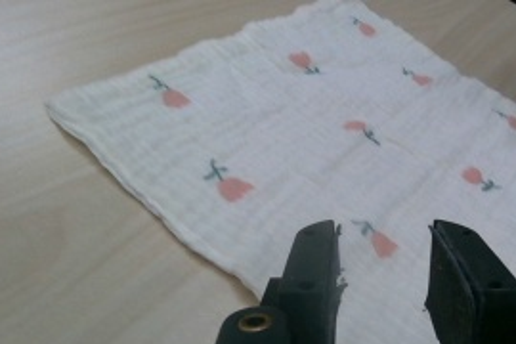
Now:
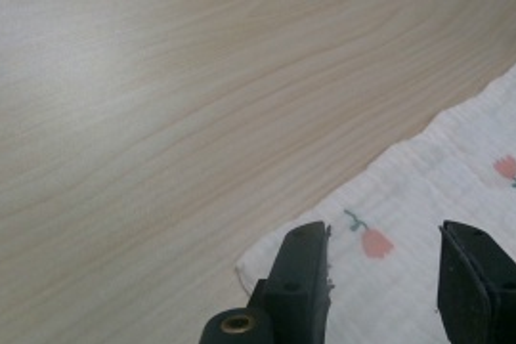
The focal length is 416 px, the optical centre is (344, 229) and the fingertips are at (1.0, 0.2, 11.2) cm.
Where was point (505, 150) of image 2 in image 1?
[301, 48]
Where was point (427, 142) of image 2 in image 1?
[234, 41]
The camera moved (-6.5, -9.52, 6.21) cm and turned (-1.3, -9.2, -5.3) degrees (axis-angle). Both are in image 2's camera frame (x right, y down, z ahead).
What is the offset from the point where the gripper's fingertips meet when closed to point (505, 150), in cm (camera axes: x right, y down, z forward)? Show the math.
In image 1: (301, 48)
Lens distortion: small
With the camera's turn undone = (301, 48) rotated by (1.3, 9.2, 5.3) degrees = (385, 37)
Shift in x = 385 - 505 = -120 px
Pixels from centre = 385 - 344 = 41 px
Depth = (focal length * move right - pixels from centre * move ahead) / shift = (416 * (-6.5) - 41 * 6.21) / (-120) = (-2704 - 254.61) / (-120) = -2958.61 / (-120) = 24.7 cm
Right of the camera = (x - centre x) * depth / focal length = (505 - 344) * 24.7 / 416 = 9.6 cm
Down from the camera = (y - centre y) * depth / focal length = (150 - 229) * 24.7 / 416 = -4.7 cm
Offset = (right, down, depth) - fingertips = (9.6, -4.7, 24.7) - (1.0, 0.2, 11.2) = (8.6, -4.9, 13.5) cm
Would the fingertips close on that exact spot? no
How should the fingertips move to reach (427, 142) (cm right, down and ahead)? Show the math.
In image 1: (234, 41)
Lens distortion: small
With the camera's turn undone = (234, 41) rotated by (1.3, 9.2, 5.3) degrees = (320, 28)
Shift in y = 28 - 142 = -114 px
Pixels from centre = 28 - 229 = -201 px
Depth = (focal length * move down - pixels from centre * move ahead) / shift = (416 * (-9.52) - (-201) * 6.21) / (-114) = (-3960.32 - (-1248.21)) / (-114) = -2712.11 / (-114) = 23.8 cm
Right of the camera = (x - centre x) * depth / focal length = (427 - 344) * 23.8 / 416 = 4.7 cm
Down from the camera = (y - centre y) * depth / focal length = (142 - 229) * 23.8 / 416 = -5.0 cm
Offset = (right, down, depth) - fingertips = (4.7, -5.0, 23.8) - (1.0, 0.2, 11.2) = (3.7, -5.2, 12.6) cm
Would the fingertips close on that exact spot? no
